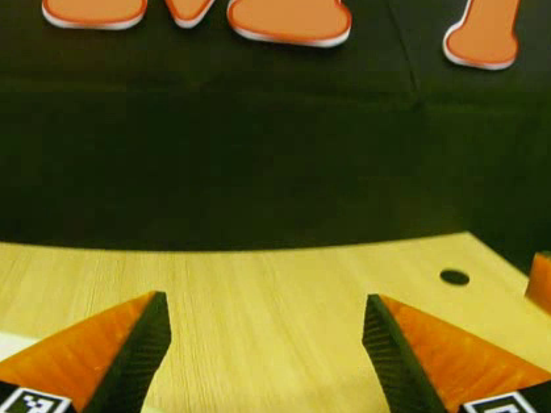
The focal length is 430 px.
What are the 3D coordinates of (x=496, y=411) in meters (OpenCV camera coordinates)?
(0.048, 0.055, 0.075)

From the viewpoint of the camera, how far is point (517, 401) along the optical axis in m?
0.076

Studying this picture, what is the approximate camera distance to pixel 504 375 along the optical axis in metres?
0.095

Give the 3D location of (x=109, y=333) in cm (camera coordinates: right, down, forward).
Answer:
(-5.2, 4.9, 12.4)

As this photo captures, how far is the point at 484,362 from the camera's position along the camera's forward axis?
10.4cm

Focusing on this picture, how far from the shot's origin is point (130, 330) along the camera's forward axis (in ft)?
0.418

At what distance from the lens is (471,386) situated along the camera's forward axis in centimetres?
9.3

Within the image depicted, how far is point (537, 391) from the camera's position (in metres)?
0.078

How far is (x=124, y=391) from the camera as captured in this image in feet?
0.342

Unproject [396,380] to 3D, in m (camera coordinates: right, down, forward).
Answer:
(0.035, 0.061, 0.113)

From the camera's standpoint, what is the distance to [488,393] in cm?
8.9

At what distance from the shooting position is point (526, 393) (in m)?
0.079
